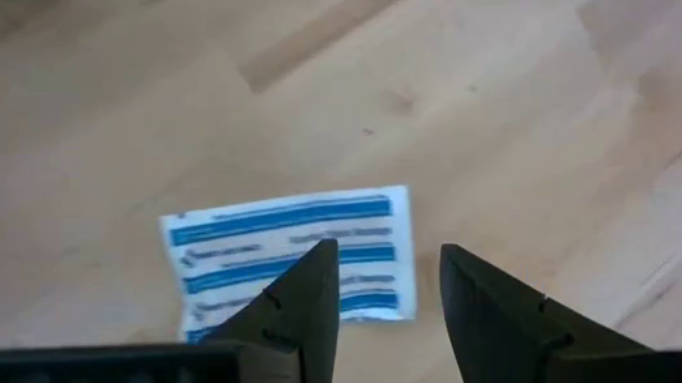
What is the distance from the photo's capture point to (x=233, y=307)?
0.154 meters

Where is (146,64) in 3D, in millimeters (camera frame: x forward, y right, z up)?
(144, -65, 43)

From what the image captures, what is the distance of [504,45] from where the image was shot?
0.568 feet

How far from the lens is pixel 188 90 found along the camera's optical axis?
0.147m

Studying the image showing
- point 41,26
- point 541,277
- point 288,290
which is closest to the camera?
point 288,290

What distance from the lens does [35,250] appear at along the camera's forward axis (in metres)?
0.140

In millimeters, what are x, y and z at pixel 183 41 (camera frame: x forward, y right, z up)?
(146, -54, 52)

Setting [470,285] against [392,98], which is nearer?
[470,285]

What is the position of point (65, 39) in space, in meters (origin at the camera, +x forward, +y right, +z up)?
(0.138, -0.089, 0.049)

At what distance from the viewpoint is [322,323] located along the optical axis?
0.077 metres

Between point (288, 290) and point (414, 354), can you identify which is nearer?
point (288, 290)

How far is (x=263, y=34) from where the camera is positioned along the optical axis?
0.498 ft

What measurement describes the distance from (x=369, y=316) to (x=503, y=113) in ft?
0.330

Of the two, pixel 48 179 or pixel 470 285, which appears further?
pixel 48 179

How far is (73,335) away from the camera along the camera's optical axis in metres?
0.144

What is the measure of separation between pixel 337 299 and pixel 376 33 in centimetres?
10.9

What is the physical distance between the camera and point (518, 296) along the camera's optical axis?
0.246ft

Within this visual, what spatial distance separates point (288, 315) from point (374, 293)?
0.102 meters

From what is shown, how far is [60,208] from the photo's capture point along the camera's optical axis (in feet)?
0.462

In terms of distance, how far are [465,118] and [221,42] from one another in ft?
0.322

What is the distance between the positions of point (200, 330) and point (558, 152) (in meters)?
0.163

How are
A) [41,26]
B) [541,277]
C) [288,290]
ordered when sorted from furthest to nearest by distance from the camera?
[541,277] → [41,26] → [288,290]

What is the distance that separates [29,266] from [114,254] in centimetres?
2.5
